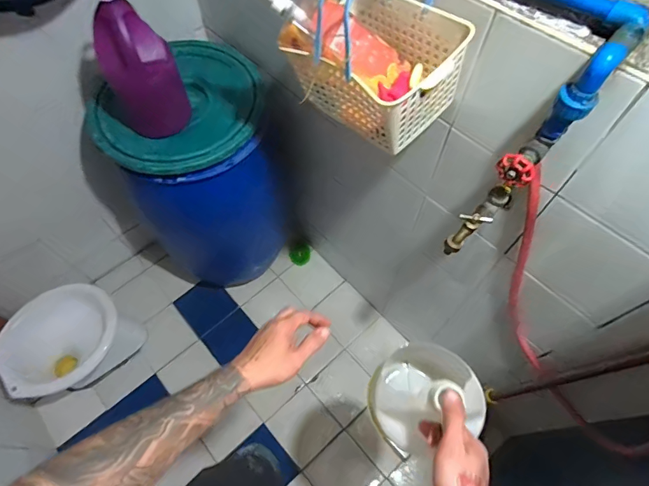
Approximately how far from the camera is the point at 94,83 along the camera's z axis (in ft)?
3.544

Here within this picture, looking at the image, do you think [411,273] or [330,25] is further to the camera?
[411,273]

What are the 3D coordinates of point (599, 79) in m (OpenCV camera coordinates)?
(0.304, -0.181, 0.464)

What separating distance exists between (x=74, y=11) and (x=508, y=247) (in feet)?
3.757

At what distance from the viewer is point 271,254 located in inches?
63.09

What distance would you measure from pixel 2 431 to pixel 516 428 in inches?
66.46

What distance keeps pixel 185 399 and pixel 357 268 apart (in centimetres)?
107.3

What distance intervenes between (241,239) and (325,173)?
0.504 meters

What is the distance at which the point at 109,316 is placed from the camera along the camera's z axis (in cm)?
134.7

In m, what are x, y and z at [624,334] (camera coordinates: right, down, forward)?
(0.507, 0.156, 0.701)

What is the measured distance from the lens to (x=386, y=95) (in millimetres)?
598

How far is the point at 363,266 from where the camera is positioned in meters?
1.420

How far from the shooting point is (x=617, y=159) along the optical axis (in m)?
0.549

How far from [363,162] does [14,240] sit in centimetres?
121.0

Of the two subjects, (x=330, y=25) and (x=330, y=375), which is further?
(x=330, y=375)

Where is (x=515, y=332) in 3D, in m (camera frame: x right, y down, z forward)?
(0.440, 0.208, 0.939)

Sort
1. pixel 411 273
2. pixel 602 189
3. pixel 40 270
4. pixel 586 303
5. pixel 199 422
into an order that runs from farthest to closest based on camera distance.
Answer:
1. pixel 40 270
2. pixel 411 273
3. pixel 586 303
4. pixel 602 189
5. pixel 199 422

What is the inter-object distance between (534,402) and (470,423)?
2.907 ft

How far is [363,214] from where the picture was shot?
124.0cm

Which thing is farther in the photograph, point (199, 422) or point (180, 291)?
point (180, 291)

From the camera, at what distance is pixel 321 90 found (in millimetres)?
668

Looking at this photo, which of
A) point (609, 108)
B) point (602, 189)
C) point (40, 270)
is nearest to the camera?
point (609, 108)

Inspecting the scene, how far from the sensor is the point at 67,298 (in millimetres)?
1270
